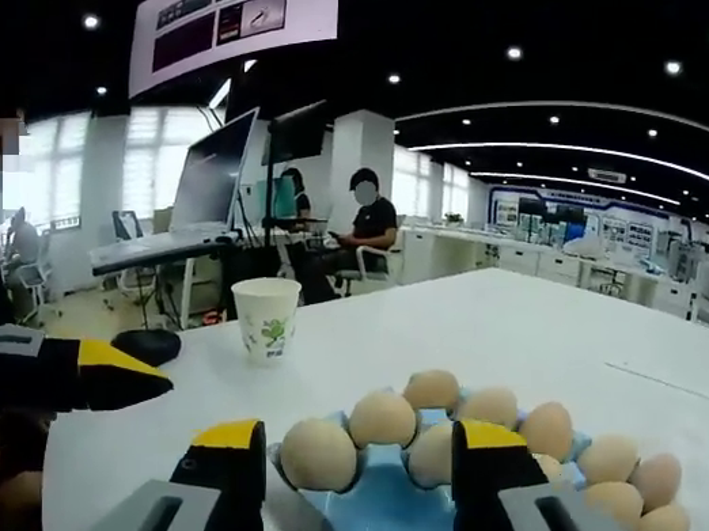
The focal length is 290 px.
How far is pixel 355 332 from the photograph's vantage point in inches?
15.11

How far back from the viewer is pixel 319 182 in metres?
5.24

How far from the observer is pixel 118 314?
2.08 metres

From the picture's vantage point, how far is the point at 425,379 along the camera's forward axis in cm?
18.5

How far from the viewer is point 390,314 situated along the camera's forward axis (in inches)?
18.21

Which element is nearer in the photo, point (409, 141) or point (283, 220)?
point (283, 220)

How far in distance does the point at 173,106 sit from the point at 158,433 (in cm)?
488.4

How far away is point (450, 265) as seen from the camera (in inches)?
134.40

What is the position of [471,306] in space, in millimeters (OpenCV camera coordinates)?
(229, 76, 522)

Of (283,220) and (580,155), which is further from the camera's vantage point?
(580,155)

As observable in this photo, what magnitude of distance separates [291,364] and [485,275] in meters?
0.74

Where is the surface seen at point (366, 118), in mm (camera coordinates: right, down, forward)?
(175, -2347, 4149)

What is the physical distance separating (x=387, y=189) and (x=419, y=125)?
1.61 metres

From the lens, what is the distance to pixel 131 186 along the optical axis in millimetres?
3153

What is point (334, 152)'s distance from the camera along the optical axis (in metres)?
4.60

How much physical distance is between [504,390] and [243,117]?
1.951 ft

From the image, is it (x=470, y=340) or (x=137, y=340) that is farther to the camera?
(x=470, y=340)
